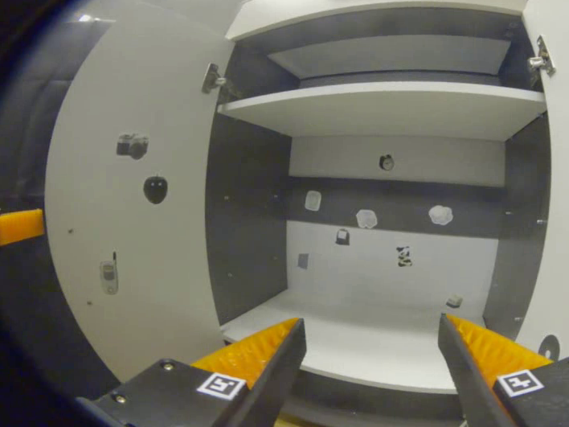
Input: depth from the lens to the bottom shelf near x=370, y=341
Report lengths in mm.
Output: I'd say 315 millimetres.
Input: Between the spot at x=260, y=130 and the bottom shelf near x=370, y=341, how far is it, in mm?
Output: Straight line: 437 millimetres.
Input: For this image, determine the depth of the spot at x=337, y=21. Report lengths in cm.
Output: 27.3 centimetres or so.
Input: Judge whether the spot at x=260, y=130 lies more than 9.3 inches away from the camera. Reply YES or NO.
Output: YES
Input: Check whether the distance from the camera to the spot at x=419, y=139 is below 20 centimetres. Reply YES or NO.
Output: NO
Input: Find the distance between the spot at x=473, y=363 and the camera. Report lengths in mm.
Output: Around 66 millimetres.
